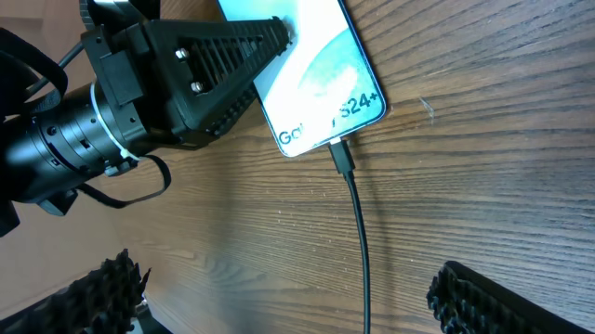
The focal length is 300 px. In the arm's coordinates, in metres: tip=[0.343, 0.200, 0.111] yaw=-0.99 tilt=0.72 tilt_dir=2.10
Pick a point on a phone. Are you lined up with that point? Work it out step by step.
Phone: at (321, 96)
Going straight down, the gripper lands at: (429, 166)
Gap right in the picture: about -0.073 m
Gap up in the picture: about 0.033 m
Picture right, in the arm's axes = (cos(yaw), sin(yaw)) = (cos(-0.99), sin(-0.99)) = (0.549, -0.836)
Picture up, in the arm's axes = (-sin(yaw), cos(yaw)) = (0.836, 0.549)
Move = gap right * picture right + gap up * picture up = -0.073 * (0.549, -0.836) + 0.033 * (0.836, 0.549) = (-0.012, 0.079) m
Goal = tip + move = (0.343, 0.200) + (-0.012, 0.079) = (0.331, 0.279) m
Distance to move = sqrt((-0.012)^2 + 0.079^2) = 0.080 m
Lined up (within 0.02 m)? 0.080 >= 0.02, so no
